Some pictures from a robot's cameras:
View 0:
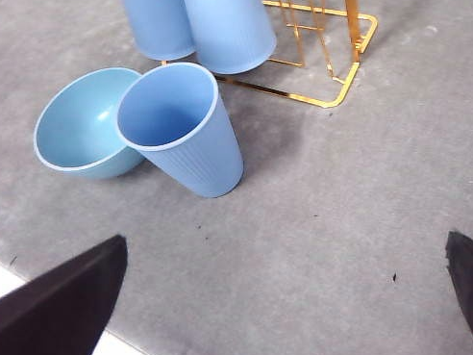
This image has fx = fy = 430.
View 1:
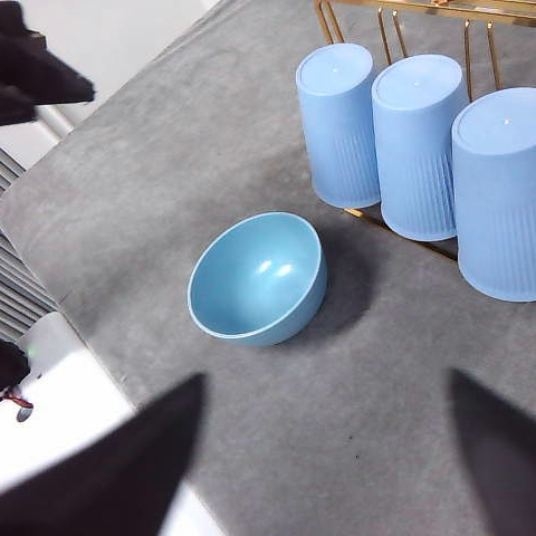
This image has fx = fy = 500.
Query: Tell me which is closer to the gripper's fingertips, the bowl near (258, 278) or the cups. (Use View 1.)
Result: The cups.
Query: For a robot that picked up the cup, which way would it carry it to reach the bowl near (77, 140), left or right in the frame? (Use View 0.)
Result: Left.
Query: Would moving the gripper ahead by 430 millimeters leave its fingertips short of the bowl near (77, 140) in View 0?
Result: No.
